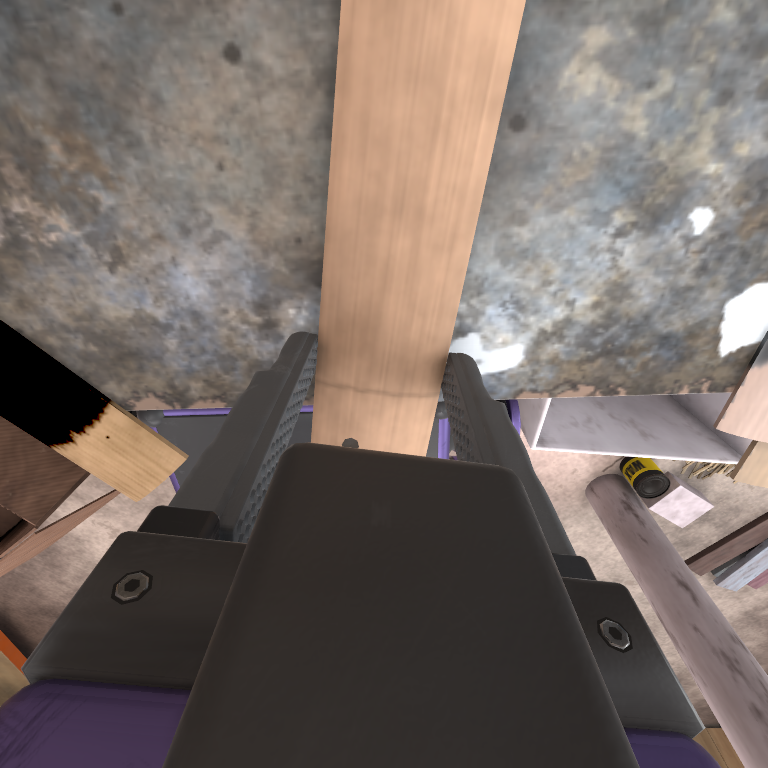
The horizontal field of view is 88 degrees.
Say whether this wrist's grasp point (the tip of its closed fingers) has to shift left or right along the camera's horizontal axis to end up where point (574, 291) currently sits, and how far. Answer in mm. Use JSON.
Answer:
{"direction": "right", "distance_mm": 88}

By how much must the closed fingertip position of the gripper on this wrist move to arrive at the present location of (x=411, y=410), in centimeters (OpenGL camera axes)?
(1.3, -2.1, -0.2)

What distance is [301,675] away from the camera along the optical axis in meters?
0.028

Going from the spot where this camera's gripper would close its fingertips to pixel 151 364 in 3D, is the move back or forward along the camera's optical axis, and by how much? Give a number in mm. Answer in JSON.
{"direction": "forward", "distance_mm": 35}

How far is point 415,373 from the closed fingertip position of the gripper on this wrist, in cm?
1.6

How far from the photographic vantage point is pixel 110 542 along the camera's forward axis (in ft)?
4.457

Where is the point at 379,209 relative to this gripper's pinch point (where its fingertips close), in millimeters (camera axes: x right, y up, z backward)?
(0, 50, 33)

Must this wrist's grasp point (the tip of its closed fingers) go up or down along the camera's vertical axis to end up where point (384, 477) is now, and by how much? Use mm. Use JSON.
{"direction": "down", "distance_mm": 21}

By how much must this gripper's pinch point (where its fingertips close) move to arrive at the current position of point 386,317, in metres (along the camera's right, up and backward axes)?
(0.002, 0.015, 0.017)

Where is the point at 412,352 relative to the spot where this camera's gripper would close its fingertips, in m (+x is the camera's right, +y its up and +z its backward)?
(0.013, 0.003, 0.010)

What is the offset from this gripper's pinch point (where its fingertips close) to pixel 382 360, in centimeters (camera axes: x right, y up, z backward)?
(0.1, -0.1, 1.0)

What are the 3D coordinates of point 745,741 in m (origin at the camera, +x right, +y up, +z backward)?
(0.605, -0.598, -0.661)

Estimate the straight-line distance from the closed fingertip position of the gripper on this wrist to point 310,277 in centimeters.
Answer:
5.2

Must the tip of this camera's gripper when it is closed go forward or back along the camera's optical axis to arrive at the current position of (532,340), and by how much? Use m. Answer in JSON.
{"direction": "forward", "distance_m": 0.024}

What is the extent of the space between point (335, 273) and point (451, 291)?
0.146 ft

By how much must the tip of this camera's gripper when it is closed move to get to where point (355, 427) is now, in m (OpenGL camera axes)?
(-0.011, -0.029, -0.004)

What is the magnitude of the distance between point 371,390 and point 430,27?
119 mm

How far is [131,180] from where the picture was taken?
16.2cm

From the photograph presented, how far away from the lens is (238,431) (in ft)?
0.328

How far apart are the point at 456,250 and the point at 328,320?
0.181ft
